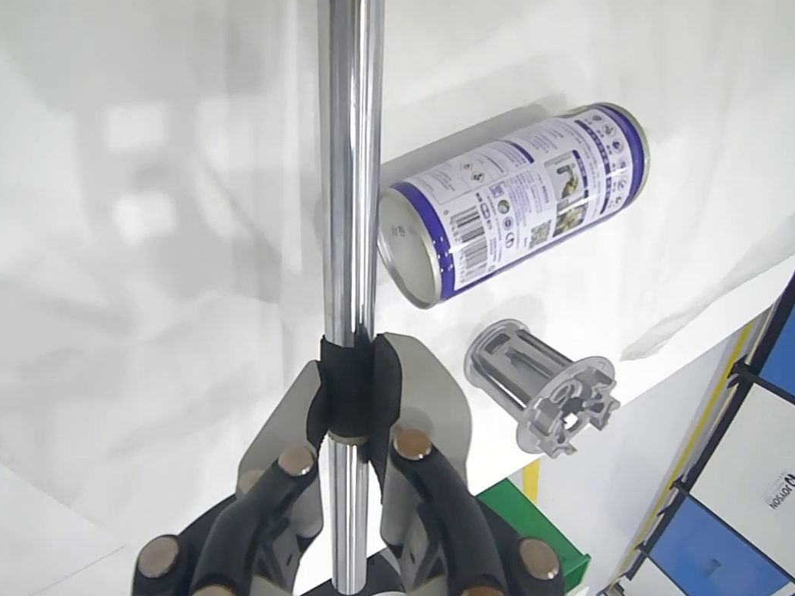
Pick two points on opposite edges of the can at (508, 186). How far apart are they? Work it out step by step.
True size ≈ 4.4 cm
Opposite edges: (487, 142), (540, 254)
Size in pixels = sqrt((540 - 487)^2 + (254 - 142)^2) = 124 px
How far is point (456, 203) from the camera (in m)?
0.116
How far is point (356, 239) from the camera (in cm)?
10.3
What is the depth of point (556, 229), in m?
0.130
